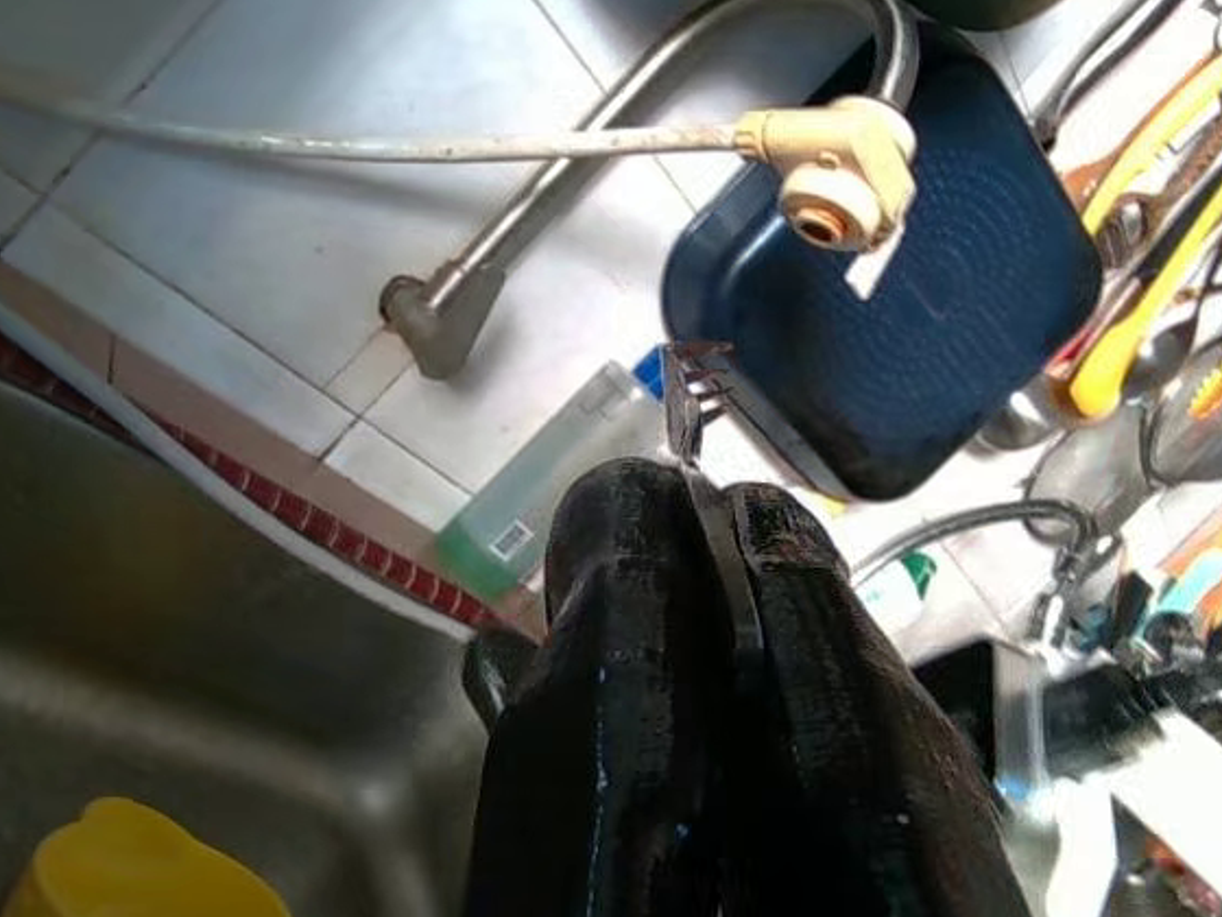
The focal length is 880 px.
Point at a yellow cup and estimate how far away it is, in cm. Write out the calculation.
Position in the image: (140, 911)
Edges: (9, 897), (282, 897)
Apparent span = 282 - 9 = 273 px
Actual span ≈ 10.6 cm
Depth = focal length * actual span / apparent span = 880 * 10.6 / 273 = 34.2 cm
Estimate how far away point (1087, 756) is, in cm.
17.8
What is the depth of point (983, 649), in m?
0.199
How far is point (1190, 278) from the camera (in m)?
0.778
